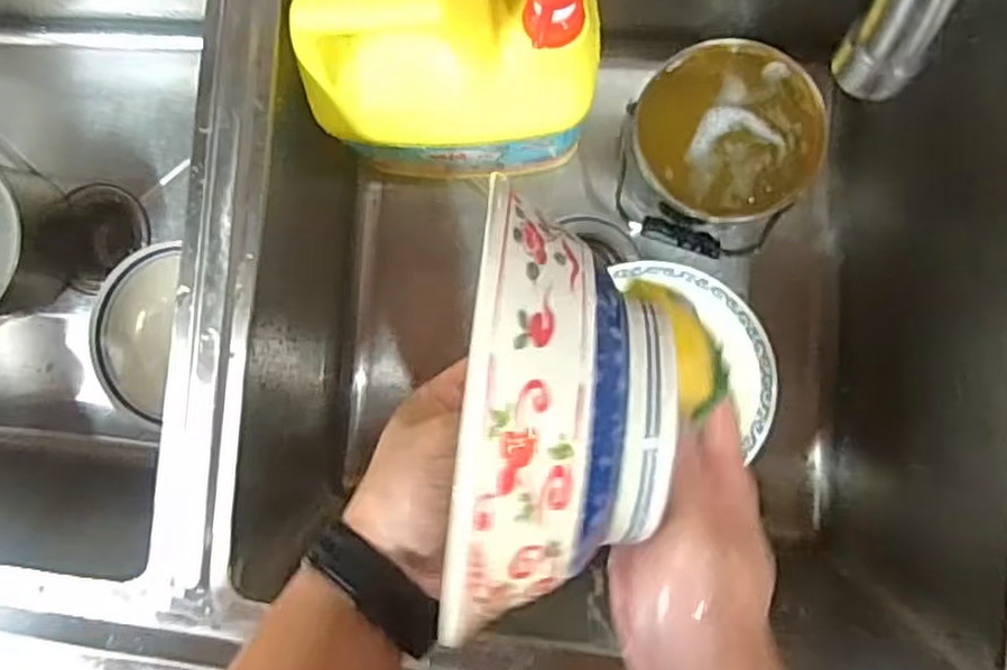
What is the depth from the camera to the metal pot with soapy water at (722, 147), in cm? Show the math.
Opposite edges: (725, 38), (725, 257)
True size parallel to the image plane ≈ 18.2 cm
Size in pixels = 257 - 38 = 219 px
Focal length ≈ 780 px
Depth = focal length · true size / size in pixels = 780 · 18.2 / 219 = 64.8 cm
